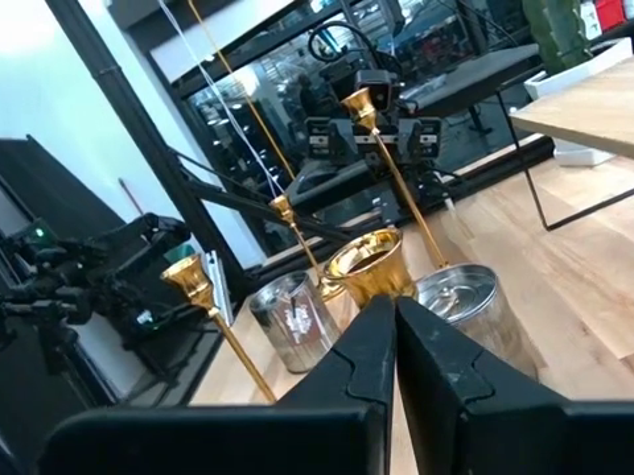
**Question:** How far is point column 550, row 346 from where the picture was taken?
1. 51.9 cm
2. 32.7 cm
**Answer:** 2. 32.7 cm

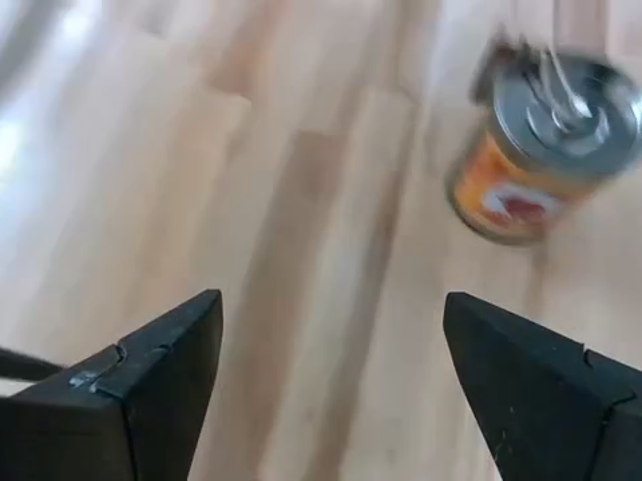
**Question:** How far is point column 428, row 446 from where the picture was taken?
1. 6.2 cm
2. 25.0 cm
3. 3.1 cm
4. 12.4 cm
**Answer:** 2. 25.0 cm

